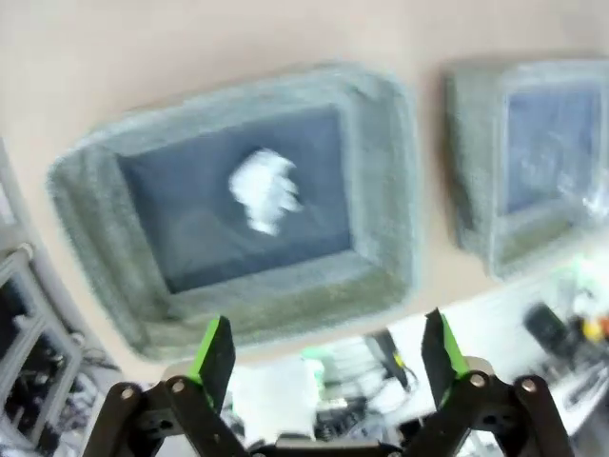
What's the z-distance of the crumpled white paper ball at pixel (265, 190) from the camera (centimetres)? Roughly 28.8 centimetres.
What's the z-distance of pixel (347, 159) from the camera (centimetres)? Roughly 31.8 centimetres.
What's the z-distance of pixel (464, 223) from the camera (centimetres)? Roughly 34.7 centimetres.
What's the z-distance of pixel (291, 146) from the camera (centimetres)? Roughly 30.7 centimetres.
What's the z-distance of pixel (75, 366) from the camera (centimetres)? Roughly 125.4 centimetres.
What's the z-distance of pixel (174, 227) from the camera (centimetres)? Roughly 32.5 centimetres.
